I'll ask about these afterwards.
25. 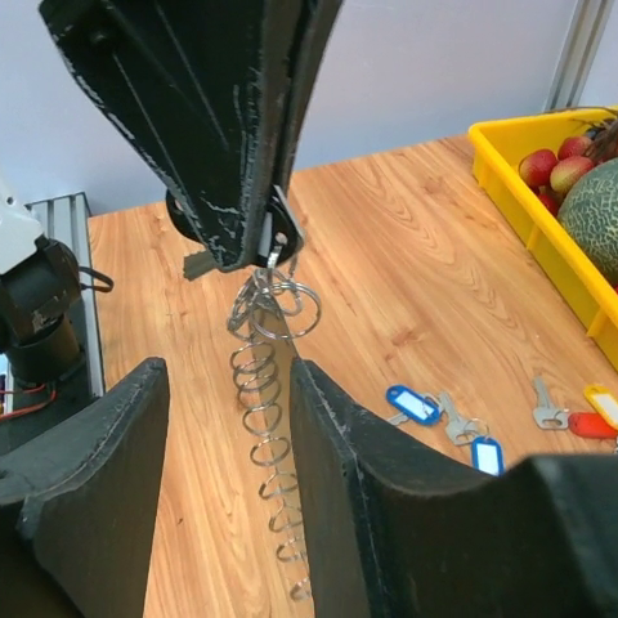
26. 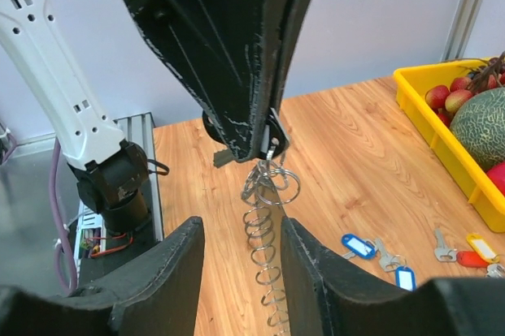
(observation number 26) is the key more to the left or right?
right
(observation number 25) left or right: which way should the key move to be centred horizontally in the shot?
left
